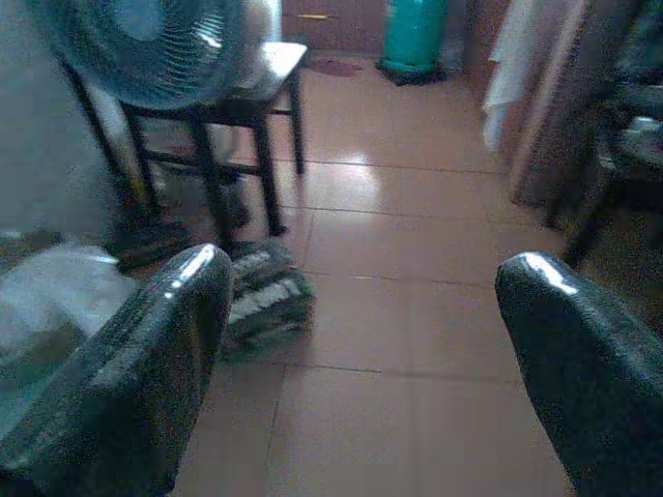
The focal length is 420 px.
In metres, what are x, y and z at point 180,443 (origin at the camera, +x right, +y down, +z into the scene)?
(-0.027, 0.036, 0.075)

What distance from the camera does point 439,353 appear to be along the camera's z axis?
90.8 cm

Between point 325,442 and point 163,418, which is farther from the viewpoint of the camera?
point 325,442

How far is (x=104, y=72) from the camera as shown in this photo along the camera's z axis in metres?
0.552

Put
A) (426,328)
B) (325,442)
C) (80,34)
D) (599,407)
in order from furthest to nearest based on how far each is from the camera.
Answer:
(426,328) → (325,442) → (80,34) → (599,407)

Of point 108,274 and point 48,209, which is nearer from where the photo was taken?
point 108,274

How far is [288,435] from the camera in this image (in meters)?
0.795

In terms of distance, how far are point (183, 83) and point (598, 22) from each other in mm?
920

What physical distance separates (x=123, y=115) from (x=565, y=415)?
1.099 metres

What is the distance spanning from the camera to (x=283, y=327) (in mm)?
886

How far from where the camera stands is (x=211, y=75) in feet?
1.823

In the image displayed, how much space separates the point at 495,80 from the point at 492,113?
0.317 feet

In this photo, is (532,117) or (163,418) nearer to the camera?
(163,418)

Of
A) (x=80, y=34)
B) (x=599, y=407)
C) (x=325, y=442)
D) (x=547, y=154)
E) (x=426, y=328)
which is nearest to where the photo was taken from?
(x=599, y=407)

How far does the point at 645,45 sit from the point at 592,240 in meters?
0.400

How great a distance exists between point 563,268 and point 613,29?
114.4 centimetres

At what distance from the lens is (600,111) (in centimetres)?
88.7

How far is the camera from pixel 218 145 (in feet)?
3.720

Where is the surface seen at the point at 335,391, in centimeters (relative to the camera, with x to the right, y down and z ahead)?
(0.5, 29.9, 85.1)

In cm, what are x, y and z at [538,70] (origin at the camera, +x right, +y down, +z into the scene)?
(57.4, -48.4, 117.4)

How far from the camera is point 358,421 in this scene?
2.666 ft

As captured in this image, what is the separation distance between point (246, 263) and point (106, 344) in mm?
839

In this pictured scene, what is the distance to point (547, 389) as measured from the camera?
3.14 inches
